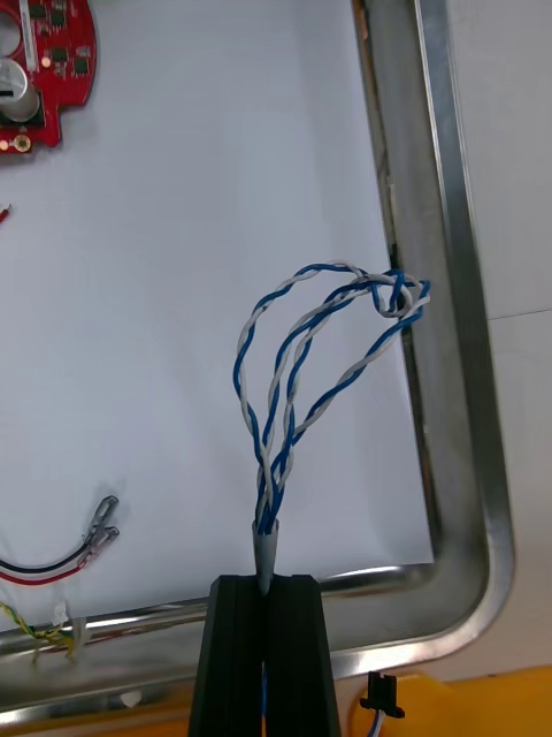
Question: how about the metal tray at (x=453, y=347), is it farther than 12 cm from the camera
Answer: yep

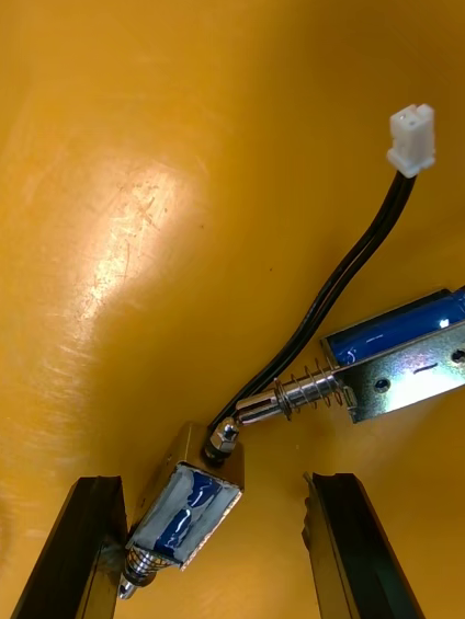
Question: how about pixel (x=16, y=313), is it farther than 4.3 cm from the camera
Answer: yep

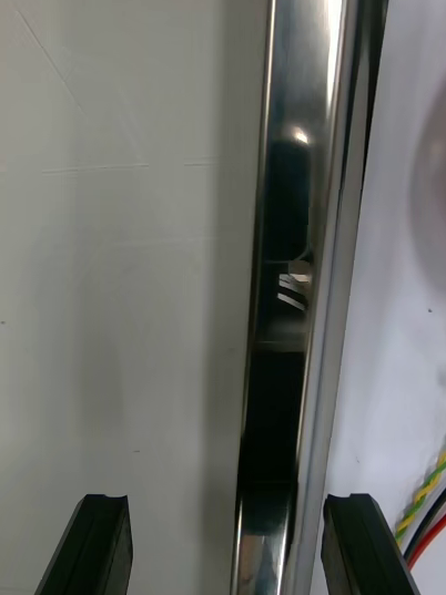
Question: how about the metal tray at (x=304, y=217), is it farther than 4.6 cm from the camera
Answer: yep

